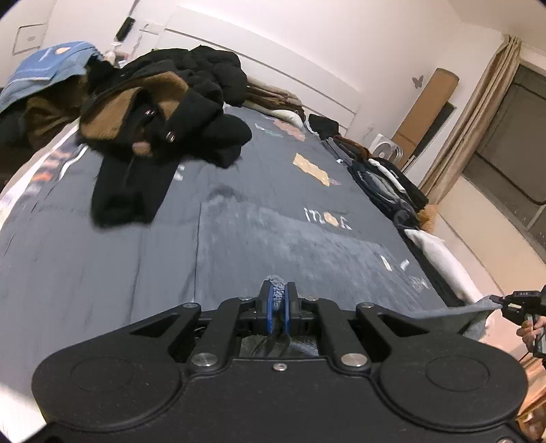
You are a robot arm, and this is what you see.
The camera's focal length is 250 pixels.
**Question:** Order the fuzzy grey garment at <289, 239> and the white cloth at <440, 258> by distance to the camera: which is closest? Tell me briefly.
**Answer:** Going with the fuzzy grey garment.

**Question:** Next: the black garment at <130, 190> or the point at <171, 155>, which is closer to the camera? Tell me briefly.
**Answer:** The black garment at <130, 190> is nearer the lens.

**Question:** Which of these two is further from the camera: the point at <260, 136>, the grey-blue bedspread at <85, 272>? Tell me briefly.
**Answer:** My answer is the point at <260, 136>.

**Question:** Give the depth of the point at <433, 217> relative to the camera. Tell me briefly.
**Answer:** Maybe 1.762 meters.

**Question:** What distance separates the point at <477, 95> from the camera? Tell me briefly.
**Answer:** 1.433 meters, roughly.

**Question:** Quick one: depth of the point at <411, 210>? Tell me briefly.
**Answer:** It's about 1.183 meters away.

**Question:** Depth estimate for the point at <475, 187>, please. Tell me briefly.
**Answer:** About 1.606 meters from the camera.

